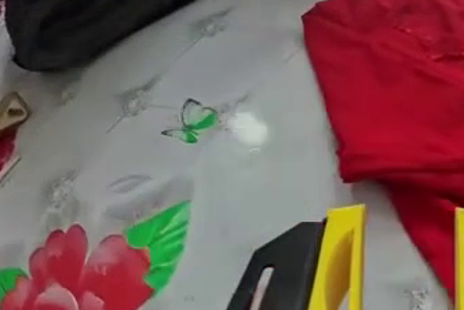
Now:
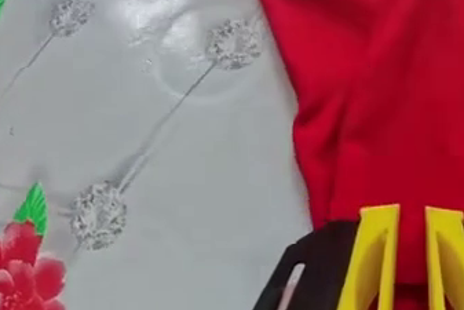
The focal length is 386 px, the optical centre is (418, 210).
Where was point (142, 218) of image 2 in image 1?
out of view
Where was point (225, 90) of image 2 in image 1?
out of view
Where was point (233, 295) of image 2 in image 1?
out of view
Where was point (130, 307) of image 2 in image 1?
out of view
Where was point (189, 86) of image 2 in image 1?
out of view
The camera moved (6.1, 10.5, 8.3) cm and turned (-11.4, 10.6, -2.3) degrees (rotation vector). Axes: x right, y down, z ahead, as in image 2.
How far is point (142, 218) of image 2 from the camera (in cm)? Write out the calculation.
Same point in image 1: out of view, so can't triangulate
Estimated depth ≈ 16.1 cm
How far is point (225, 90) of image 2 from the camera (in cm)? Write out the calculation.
Same point in image 1: out of view, so can't triangulate
Estimated depth ≈ 18.5 cm
